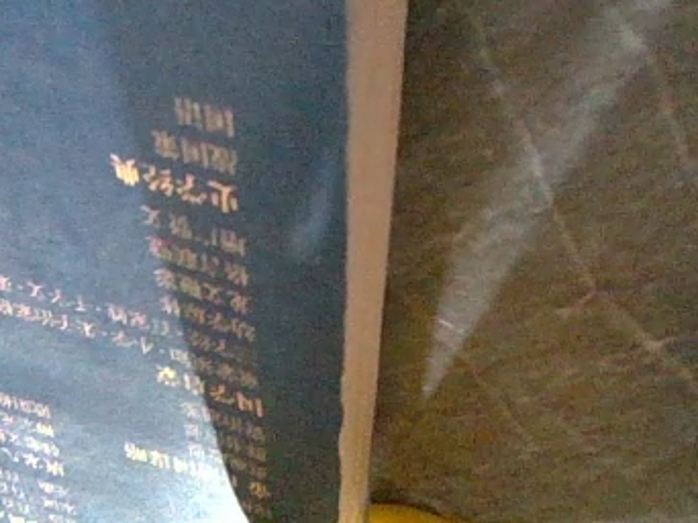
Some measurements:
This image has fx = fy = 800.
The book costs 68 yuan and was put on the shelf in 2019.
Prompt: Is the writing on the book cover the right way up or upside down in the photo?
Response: The writing is upside down.

Prompt: What is the depth value of the blue book @ <23, 268>? Reply in plain English.
Response: The camera is 7 cm from the blue book @ <23, 268>.

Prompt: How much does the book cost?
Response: The book costs 68 yuan.

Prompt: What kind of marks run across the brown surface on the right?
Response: Thin, pale lines

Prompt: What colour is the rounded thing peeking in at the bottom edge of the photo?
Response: Yellow

